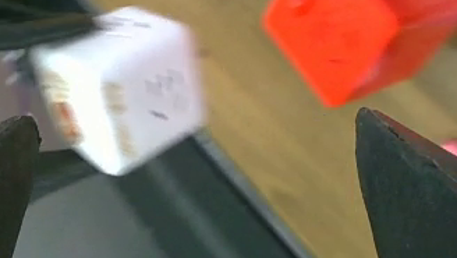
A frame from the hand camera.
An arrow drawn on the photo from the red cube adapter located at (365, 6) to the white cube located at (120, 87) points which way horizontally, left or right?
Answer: left
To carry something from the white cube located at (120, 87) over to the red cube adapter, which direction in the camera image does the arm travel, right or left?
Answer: right
